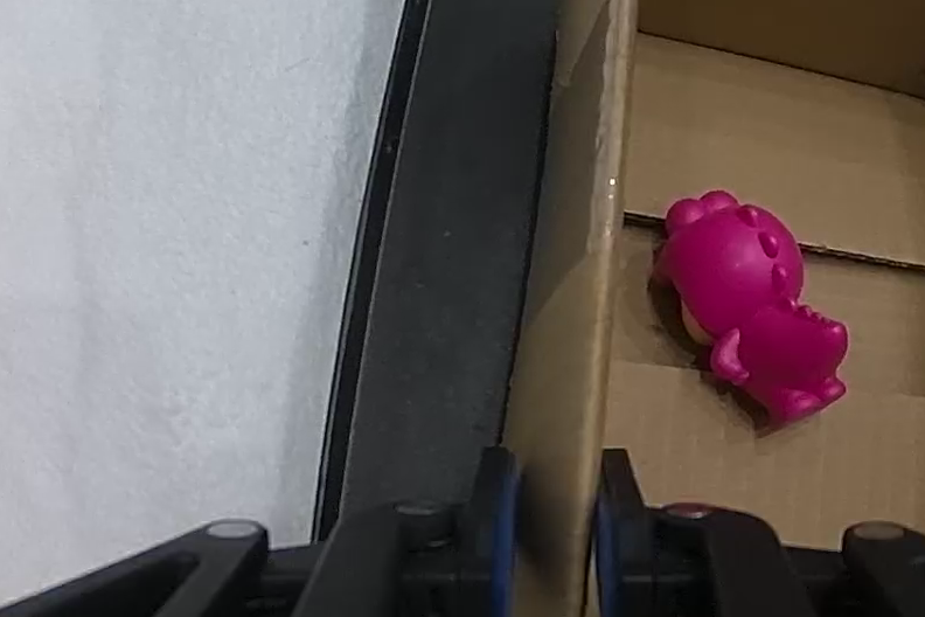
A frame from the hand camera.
Measured side to side, is the magenta dinosaur toy at (x=731, y=267) larger than 0.8 in? Reply YES or NO.

YES

Give the true size of the magenta dinosaur toy at (x=731, y=267) along its longest axis.

2.4 in.

Report the depth value at the black tray.

Estimated at 9.3 in.

I need to know which of the cardboard box and the magenta dinosaur toy at (x=731, y=267) is farther from the camera.

The more distant is the cardboard box.

